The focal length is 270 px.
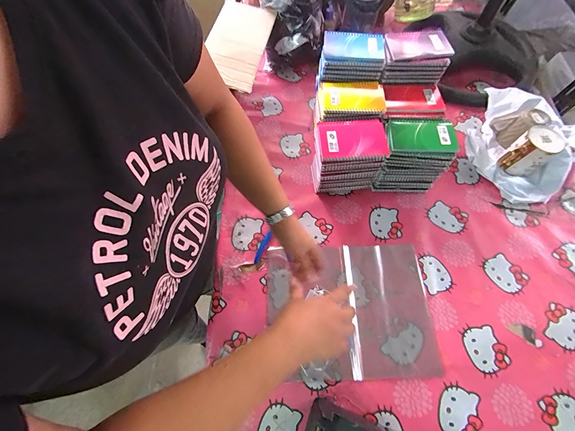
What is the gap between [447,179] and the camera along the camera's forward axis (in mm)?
673

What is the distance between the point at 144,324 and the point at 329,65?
1.988 ft

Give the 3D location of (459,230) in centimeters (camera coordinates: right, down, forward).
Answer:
(39.1, 3.4, 62.2)

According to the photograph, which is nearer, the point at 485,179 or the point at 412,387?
the point at 412,387

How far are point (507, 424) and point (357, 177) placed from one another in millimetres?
516

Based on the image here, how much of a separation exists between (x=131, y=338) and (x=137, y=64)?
0.210 m

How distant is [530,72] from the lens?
2.559ft

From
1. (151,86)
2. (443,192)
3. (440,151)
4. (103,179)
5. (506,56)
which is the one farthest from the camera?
(506,56)

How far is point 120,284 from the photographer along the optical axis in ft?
0.664

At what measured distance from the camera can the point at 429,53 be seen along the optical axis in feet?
1.980

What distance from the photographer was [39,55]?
0.154 m

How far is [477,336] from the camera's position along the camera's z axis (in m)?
0.525

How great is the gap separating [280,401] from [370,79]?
27.14 inches

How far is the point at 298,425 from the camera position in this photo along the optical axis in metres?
0.474

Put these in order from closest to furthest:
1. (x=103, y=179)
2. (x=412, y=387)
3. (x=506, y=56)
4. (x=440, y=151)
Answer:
(x=103, y=179) < (x=412, y=387) < (x=440, y=151) < (x=506, y=56)

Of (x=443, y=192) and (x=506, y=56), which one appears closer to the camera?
(x=443, y=192)

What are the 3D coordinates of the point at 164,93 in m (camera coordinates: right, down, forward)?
(-0.101, -0.100, 0.225)

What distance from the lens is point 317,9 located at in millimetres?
740

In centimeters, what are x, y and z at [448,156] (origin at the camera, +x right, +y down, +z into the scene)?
(32.5, -11.8, 55.2)

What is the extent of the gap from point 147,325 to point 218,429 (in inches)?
5.09

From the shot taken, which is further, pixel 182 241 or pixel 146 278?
pixel 182 241

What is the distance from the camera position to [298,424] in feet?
1.558

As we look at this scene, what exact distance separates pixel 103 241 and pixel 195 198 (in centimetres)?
9.3
